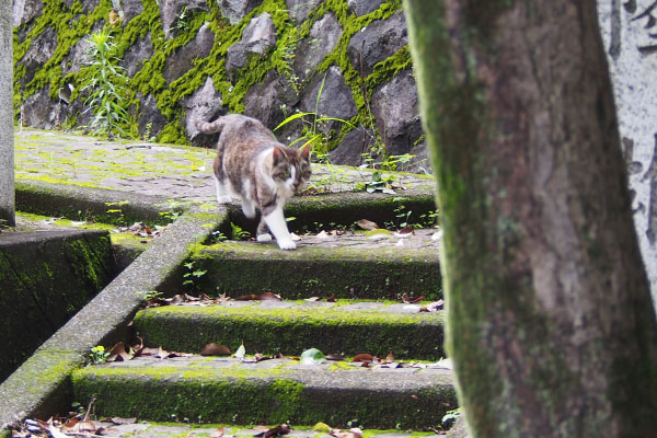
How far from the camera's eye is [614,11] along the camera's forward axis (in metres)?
5.09

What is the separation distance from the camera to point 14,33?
2145 cm

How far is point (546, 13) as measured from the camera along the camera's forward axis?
8.99 feet

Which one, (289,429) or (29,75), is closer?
(289,429)

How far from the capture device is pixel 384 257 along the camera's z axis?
29.1ft

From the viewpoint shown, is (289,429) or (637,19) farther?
(289,429)

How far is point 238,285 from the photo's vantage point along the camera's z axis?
30.6 ft

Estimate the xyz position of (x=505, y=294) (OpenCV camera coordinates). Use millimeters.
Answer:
(300, 127, 2824)

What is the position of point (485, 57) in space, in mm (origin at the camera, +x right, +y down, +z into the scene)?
(260, -267, 2754)

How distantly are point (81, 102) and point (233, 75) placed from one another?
146 inches

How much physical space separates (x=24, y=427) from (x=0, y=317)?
1615mm

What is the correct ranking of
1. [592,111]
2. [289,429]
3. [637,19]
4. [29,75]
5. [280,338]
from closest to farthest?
[592,111] < [637,19] < [289,429] < [280,338] < [29,75]

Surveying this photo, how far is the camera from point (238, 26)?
16.5m

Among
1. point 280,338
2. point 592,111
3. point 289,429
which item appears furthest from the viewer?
point 280,338

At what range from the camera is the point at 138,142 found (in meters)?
16.8

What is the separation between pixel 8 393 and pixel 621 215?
4.72 m

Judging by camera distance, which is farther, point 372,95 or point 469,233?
point 372,95

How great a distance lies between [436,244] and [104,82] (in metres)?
8.44

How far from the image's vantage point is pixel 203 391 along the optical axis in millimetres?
7152

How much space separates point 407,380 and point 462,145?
4072 millimetres

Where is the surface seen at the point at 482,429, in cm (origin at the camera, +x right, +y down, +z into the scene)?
(28, 38, 302)

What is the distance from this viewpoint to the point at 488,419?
9.80ft

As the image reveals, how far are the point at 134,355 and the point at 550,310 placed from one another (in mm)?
5553
